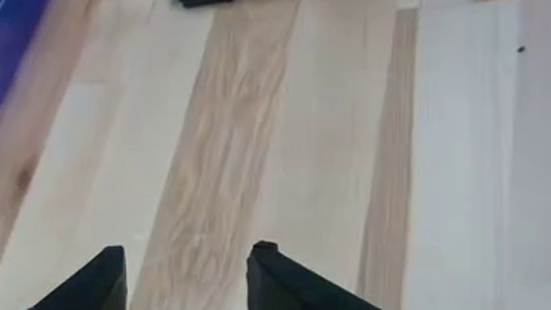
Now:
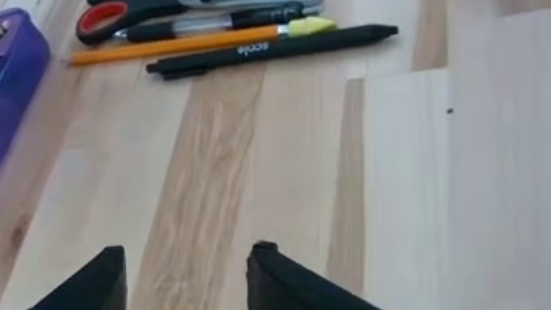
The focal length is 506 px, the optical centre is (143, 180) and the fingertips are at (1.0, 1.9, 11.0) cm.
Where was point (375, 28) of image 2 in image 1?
out of view
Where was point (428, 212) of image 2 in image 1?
[487, 168]
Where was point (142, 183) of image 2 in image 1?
[158, 124]
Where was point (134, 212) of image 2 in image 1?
[149, 159]
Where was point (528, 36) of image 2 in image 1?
out of view
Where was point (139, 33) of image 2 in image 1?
out of view
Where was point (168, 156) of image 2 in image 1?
[188, 95]
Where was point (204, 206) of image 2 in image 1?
[227, 153]
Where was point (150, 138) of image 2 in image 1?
[168, 73]
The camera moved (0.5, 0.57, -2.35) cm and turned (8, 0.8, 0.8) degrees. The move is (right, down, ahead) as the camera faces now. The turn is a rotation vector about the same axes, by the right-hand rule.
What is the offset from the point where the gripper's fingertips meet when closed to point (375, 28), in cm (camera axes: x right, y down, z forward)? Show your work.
Same point in image 1: out of view, so can't triangulate
Estimated depth ≈ 25.4 cm
Right of the camera ≈ 11.8 cm
Down from the camera ≈ -7.7 cm
From the fingertips = (right, down, depth) - fingertips = (11.8, -7.7, 25.4) - (1.0, 1.9, 11.0) = (10.8, -9.6, 14.4) cm
Would closing now pinch that exact spot? no
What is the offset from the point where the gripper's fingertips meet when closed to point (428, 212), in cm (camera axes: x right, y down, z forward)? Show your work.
Same point in image 1: (487, 168)
Lens distortion: small
Without the rotation = (487, 168) rotated by (-8, -0.8, -0.8) degrees = (479, 234)
Shift in x = 479 - 428 = 51 px
Pixels from centre = 479 - 143 = 336 px
Depth = (focal length × move right - pixels from centre × move ahead) / shift = (506 × 0.5 - 336 × (-2.35)) / 51 = (253 - (-789.6)) / 51 = 1042.6 / 51 = 20.4 cm
Right of the camera = (x - centre x) × depth / focal length = (428 - 143) × 20.4 / 506 = 11.5 cm
Down from the camera = (y - centre y) × depth / focal length = (212 - 180) × 20.4 / 506 = 1.3 cm
From the fingertips = (right, down, depth) - fingertips = (11.5, 1.3, 20.4) - (1.0, 1.9, 11.0) = (10.5, -0.6, 9.4) cm
Would closing now pinch that exact spot? no
